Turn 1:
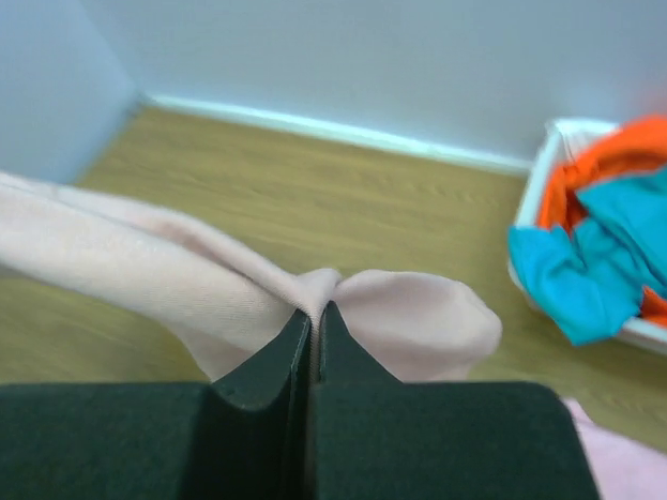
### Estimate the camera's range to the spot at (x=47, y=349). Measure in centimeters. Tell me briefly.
The spot at (x=47, y=349) sits 58 cm from the camera.

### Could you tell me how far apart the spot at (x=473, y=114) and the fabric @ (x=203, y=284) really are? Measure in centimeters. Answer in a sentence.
A string stretched from the spot at (x=473, y=114) to the fabric @ (x=203, y=284) would measure 57 cm.

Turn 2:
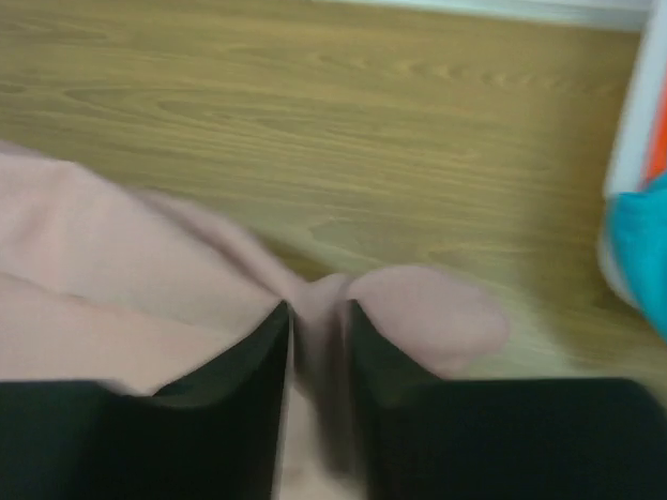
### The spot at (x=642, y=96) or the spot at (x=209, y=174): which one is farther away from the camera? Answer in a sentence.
Comparing how far the spot at (x=642, y=96) and the spot at (x=209, y=174) are from the camera, the farther is the spot at (x=209, y=174).

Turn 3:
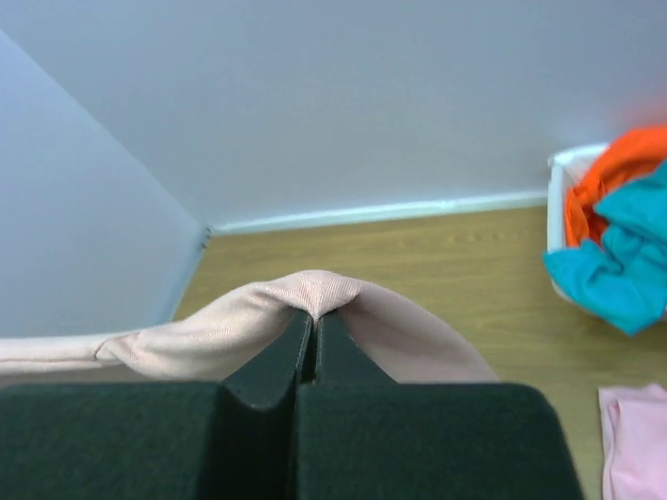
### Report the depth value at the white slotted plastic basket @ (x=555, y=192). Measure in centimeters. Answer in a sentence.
The distance between the lens and the white slotted plastic basket @ (x=555, y=192) is 60 cm.

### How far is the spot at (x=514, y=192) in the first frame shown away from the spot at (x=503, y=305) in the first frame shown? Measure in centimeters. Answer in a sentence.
The direct distance between the spot at (x=514, y=192) in the first frame shown and the spot at (x=503, y=305) in the first frame shown works out to 18 cm.

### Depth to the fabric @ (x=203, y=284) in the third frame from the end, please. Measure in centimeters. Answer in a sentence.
The depth of the fabric @ (x=203, y=284) in the third frame from the end is 16 cm.

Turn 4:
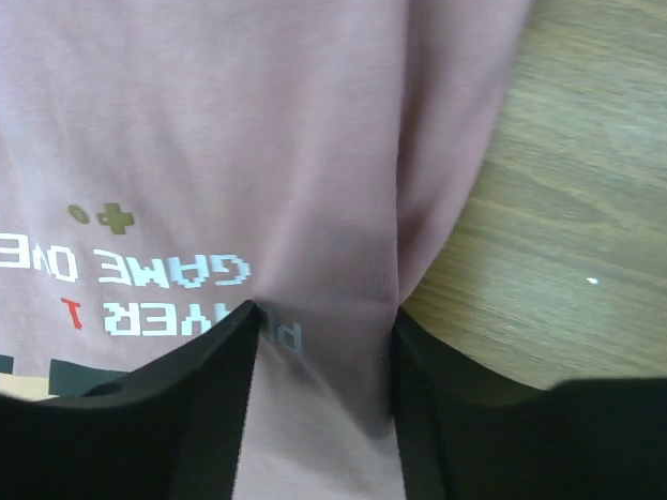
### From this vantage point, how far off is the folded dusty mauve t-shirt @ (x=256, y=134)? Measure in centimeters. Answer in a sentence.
The camera is separated from the folded dusty mauve t-shirt @ (x=256, y=134) by 12 cm.

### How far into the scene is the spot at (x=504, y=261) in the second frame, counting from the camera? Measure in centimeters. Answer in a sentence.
From where the picture was taken, the spot at (x=504, y=261) in the second frame is about 35 cm away.

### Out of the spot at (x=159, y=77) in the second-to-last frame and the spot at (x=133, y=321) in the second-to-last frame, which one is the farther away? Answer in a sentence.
Of the pair the spot at (x=159, y=77) in the second-to-last frame and the spot at (x=133, y=321) in the second-to-last frame, the one farther out is the spot at (x=133, y=321) in the second-to-last frame.

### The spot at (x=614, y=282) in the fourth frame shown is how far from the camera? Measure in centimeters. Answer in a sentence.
The distance between the lens and the spot at (x=614, y=282) in the fourth frame shown is 13 cm.

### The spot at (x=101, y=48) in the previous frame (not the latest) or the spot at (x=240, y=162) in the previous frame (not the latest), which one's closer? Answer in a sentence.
The nearer to the camera, of the spot at (x=240, y=162) in the previous frame (not the latest) and the spot at (x=101, y=48) in the previous frame (not the latest), is the spot at (x=101, y=48) in the previous frame (not the latest).

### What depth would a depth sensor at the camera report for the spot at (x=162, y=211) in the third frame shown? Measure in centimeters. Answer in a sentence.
Along the camera's viewing axis, the spot at (x=162, y=211) in the third frame shown is 100 cm out.

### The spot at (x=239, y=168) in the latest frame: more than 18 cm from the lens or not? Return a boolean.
false

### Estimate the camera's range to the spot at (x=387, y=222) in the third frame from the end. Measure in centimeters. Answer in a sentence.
The depth of the spot at (x=387, y=222) in the third frame from the end is 37 cm.

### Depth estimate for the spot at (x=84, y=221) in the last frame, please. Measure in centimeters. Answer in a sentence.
Relative to the camera, the spot at (x=84, y=221) in the last frame sits at a depth of 14 cm.

